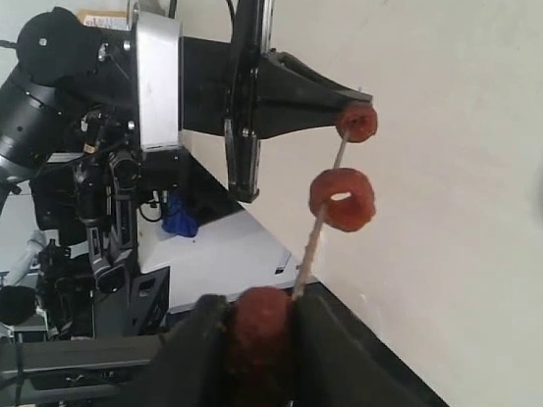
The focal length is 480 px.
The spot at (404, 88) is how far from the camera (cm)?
47

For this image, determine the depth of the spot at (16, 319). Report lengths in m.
2.04

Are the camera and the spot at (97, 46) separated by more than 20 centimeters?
yes

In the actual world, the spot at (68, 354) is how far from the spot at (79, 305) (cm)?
143

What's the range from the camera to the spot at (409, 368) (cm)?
50

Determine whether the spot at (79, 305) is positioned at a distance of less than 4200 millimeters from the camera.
yes

